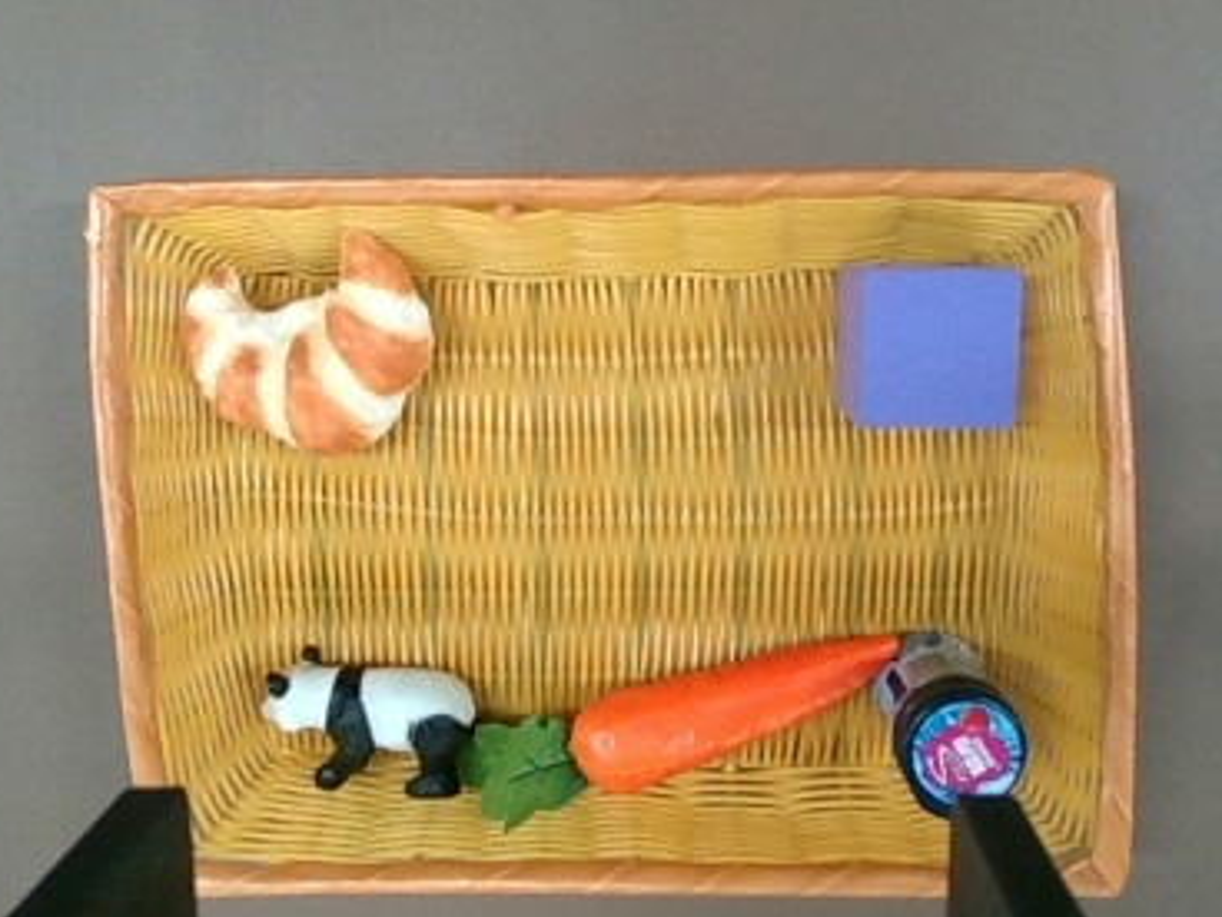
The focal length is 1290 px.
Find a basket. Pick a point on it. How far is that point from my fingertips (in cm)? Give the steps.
Where the fingertips would meet: at (570, 870), depth ≈ 16.4 cm
Basket: at (622, 486), depth ≈ 55.2 cm
Forward = object depth - fingertip depth = 55.2 - 16.4 = 38.8 cm
Right of the fingertips ≈ -0.2 cm
Down from the fingertips ≈ -1.8 cm
Total distance = sqrt(forward^2 + right^2 + down^2) = sqrt(38.8^2 + (-0.2)^2 + (-1.8)^2) = 38.8 cm
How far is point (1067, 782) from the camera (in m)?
0.51
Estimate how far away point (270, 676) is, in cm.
52.9
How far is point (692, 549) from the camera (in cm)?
55.2
